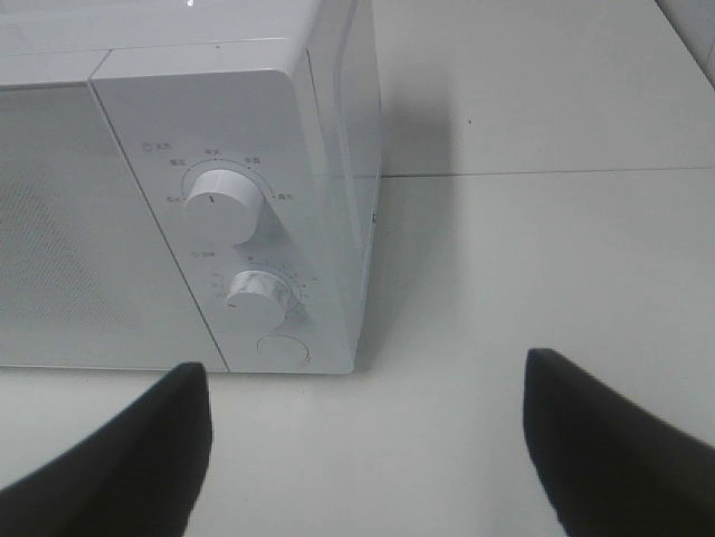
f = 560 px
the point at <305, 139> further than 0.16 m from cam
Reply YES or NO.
YES
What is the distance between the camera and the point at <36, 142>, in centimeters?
Estimated at 27.7 cm.
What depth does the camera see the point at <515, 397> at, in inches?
About 15.3 in from the camera.
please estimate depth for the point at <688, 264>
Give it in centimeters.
Approximately 46.1 cm.
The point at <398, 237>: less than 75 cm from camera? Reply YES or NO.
YES
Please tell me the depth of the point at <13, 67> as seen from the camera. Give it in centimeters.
I'd estimate 26.8 cm.
